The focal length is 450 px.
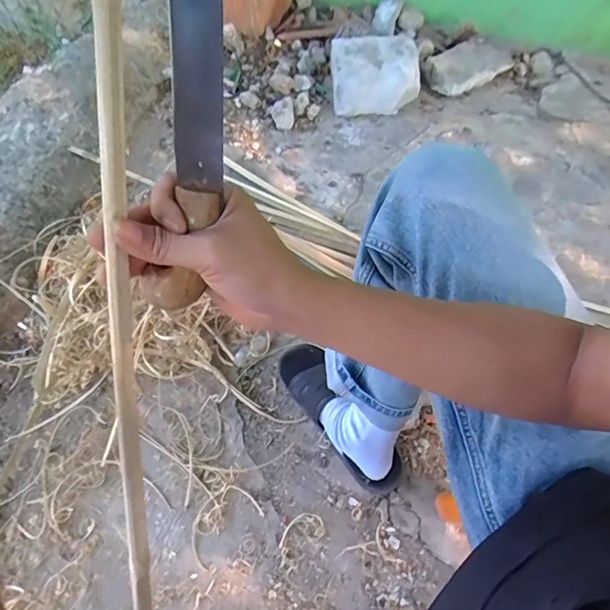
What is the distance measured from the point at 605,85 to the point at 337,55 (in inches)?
29.21

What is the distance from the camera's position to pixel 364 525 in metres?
0.71

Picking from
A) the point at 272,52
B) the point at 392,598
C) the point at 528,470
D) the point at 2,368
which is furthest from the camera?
the point at 272,52

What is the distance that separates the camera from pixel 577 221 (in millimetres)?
1000

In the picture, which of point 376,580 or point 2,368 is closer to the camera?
point 376,580

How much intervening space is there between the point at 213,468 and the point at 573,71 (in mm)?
1417

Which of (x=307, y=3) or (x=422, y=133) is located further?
(x=307, y=3)

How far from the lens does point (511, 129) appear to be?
1187 mm

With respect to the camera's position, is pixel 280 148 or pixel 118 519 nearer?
pixel 118 519

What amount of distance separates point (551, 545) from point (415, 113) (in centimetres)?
117.7

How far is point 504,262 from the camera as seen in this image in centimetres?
40.4

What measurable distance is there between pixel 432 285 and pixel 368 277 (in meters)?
0.09

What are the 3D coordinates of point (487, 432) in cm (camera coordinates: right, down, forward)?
(17.1, 11.9, 42.4)

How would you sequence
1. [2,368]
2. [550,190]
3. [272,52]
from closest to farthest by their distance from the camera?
[2,368]
[550,190]
[272,52]

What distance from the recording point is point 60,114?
1.07m

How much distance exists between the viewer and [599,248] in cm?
96.5

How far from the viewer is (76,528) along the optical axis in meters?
0.71

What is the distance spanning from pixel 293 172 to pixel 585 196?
0.69 meters

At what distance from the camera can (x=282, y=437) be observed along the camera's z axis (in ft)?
2.59

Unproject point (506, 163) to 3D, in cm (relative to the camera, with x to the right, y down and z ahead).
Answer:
(48.3, -33.9, 109.0)

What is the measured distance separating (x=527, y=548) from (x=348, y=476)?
1.513ft

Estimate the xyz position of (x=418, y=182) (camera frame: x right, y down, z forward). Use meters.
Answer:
(0.104, -0.112, 0.417)

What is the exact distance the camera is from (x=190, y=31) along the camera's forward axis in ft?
0.79
